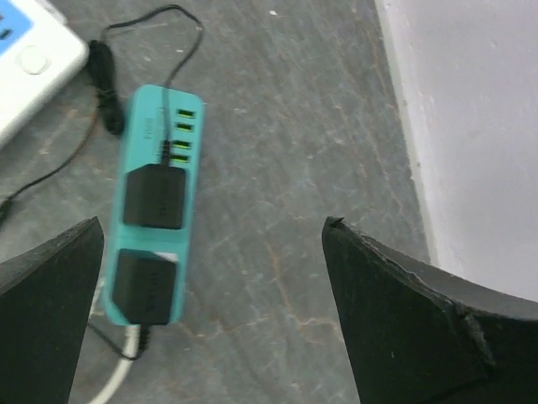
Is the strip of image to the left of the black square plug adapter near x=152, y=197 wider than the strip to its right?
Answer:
no
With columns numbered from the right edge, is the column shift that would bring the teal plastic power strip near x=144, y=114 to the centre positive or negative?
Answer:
negative
